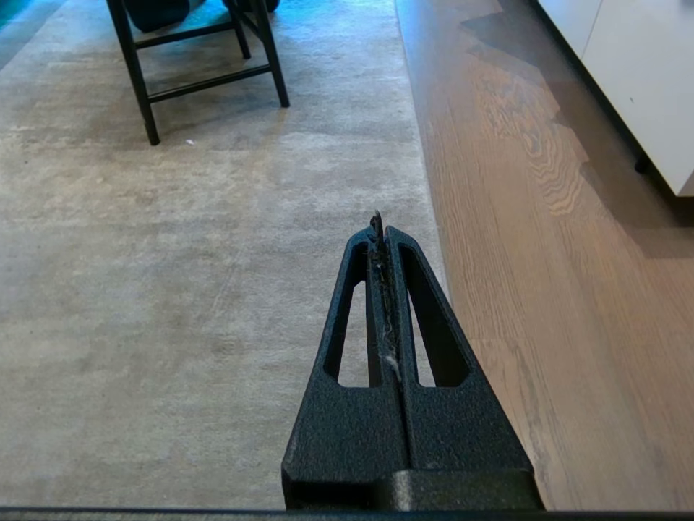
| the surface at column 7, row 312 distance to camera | 949 mm. |
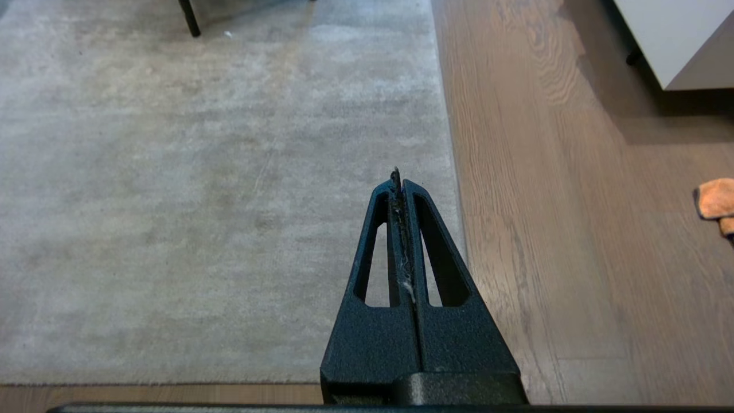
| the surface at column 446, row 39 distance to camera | 1101 mm. |
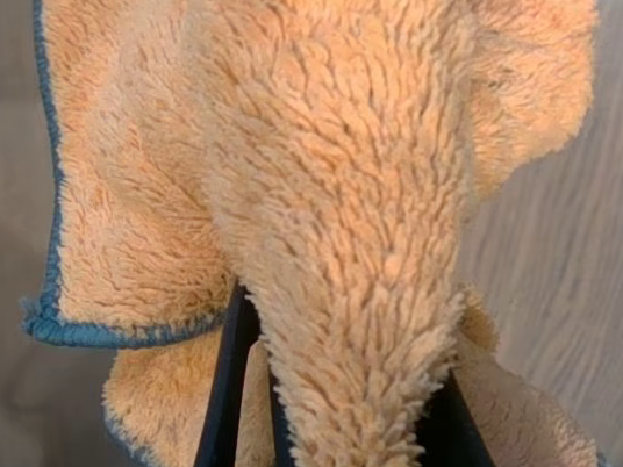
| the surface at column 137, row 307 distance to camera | 135 mm. |
